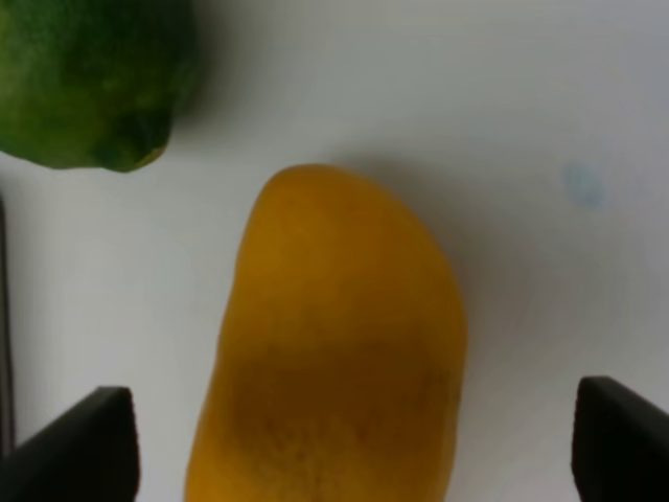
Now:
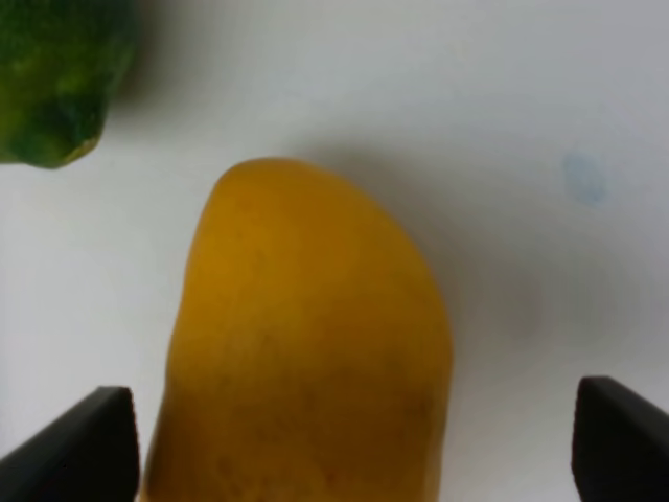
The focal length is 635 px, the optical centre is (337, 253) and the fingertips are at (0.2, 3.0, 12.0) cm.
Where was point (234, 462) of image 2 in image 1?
[279, 419]
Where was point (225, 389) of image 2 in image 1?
[271, 356]
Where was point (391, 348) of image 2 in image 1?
[414, 321]
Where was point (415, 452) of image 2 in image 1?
[434, 414]
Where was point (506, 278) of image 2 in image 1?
[515, 273]
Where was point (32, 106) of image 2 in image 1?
[115, 118]
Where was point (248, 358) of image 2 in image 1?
[291, 330]
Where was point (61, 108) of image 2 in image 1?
[137, 120]
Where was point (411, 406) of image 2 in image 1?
[430, 375]
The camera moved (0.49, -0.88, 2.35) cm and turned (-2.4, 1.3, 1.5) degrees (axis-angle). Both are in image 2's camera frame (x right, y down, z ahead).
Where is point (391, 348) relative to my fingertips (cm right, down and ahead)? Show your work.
In image 1: (414, 321)
Lens distortion: small
Corrected for the turn = (414, 321) rotated by (2.4, -1.3, -1.5) degrees = (401, 292)
Disparity in y = 292 − 348 = -56 px
Pixels from centre = 292 − 253 = 39 px
Depth = (focal length × move down − pixels from centre × move ahead) ÷ disparity = (635 × (-0.88) − 39 × 2.35) ÷ (-56) = (-558.8 − 91.65) ÷ (-56) = -650.45 ÷ (-56) = 11.6 cm
Right of the camera = (x − centre x) × depth ÷ focal length = (391 − 337) × 11.6 ÷ 635 = 1.0 cm
Down from the camera = (y − centre y) × depth ÷ focal length = (348 − 253) × 11.6 ÷ 635 = 1.7 cm
Offset = (right, down, depth) − fingertips = (1.0, 1.7, 11.6) − (0.2, 3.0, 12.0) = (0.8, -1.3, -0.4) cm
Would closing now pinch that exact spot? maybe
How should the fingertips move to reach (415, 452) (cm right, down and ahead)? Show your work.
In image 1: (434, 414)
Lens distortion: small
Corrected for the turn = (434, 414) rotated by (2.4, -1.3, -1.5) degrees = (422, 383)
Disparity in y = 383 − 452 = -69 px
Pixels from centre = 383 − 253 = 130 px
Depth = (focal length × move down − pixels from centre × move ahead) ÷ disparity = (635 × (-0.88) − 130 × 2.35) ÷ (-69) = (-558.8 − 305.5) ÷ (-69) = -864.3 ÷ (-69) = 12.5 cm
Right of the camera = (x − centre x) × depth ÷ focal length = (415 − 337) × 12.5 ÷ 635 = 1.5 cm
Down from the camera = (y − centre y) × depth ÷ focal length = (452 − 253) × 12.5 ÷ 635 = 3.9 cm
Offset = (right, down, depth) − fingertips = (1.5, 3.9, 12.5) − (0.2, 3.0, 12.0) = (1.3, 0.9, 0.5) cm
Would closing now pinch that exact spot? yes
